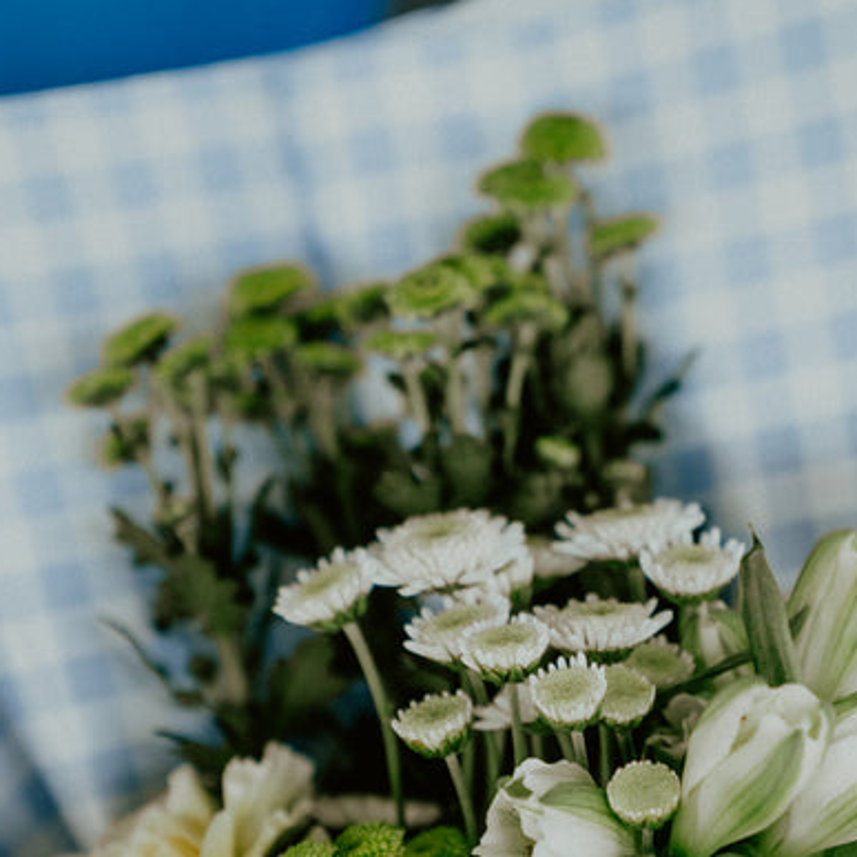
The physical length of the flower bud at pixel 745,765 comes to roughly 0.04 m.
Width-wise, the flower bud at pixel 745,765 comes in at 0.02 m.
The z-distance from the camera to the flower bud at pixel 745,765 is 0.33 m.
